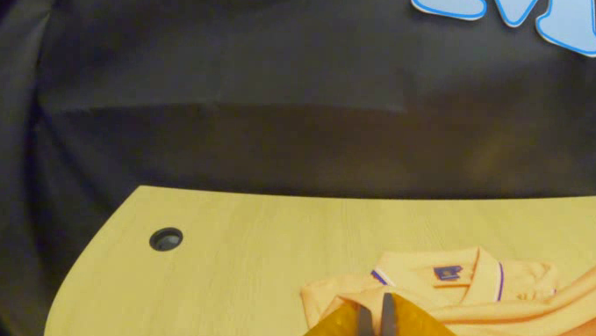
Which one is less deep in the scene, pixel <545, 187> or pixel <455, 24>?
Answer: pixel <455, 24>
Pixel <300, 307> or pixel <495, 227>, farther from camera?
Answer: pixel <495, 227>
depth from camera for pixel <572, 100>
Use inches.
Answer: 13.0 in
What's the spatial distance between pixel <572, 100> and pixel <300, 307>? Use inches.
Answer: 24.5 in
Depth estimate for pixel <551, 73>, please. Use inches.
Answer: 12.6 in
